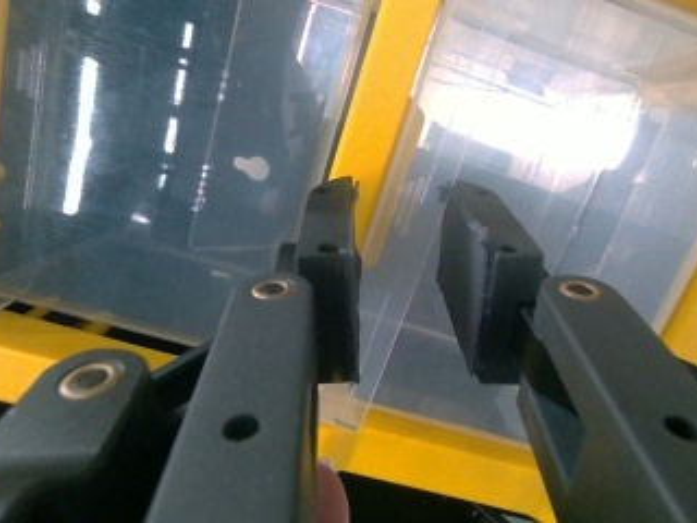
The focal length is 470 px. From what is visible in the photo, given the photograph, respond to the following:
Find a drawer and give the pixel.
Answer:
[386,327]

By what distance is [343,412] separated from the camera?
106 millimetres

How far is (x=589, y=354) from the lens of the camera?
64 mm

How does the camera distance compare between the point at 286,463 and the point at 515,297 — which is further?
the point at 515,297

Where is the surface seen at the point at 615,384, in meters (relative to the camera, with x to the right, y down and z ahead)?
(0.034, 0.016, 0.059)

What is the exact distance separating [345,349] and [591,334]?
40 millimetres

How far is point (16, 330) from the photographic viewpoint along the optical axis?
4.49 inches

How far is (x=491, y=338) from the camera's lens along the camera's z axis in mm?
86

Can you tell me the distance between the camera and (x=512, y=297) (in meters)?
0.08

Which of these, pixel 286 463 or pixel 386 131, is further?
pixel 386 131

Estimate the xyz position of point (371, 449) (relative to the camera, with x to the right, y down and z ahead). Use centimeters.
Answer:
(0.6, 4.5, 11.2)

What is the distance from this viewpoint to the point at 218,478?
0.156 feet

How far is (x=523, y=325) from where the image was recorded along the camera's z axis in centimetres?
8.2

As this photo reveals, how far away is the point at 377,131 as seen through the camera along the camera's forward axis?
0.305ft

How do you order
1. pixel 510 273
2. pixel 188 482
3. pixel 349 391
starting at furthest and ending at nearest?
pixel 349 391
pixel 510 273
pixel 188 482

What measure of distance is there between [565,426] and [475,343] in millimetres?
21

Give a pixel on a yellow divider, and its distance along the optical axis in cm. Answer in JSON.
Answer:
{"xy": [386, 120], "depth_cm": 9.2}

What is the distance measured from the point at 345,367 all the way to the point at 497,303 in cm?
3.0
